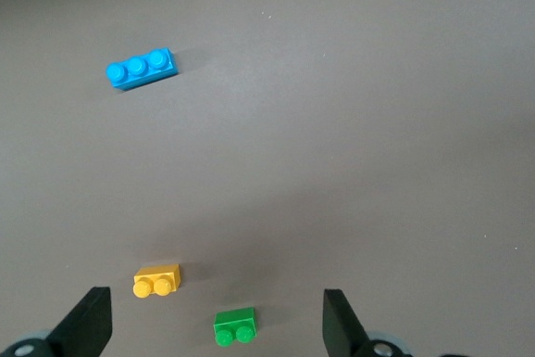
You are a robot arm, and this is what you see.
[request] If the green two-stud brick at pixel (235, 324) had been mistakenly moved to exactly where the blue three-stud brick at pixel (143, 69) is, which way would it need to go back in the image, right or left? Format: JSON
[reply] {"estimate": "right"}
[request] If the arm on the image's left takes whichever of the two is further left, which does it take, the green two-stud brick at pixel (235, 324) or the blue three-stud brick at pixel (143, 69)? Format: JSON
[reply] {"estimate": "the blue three-stud brick"}
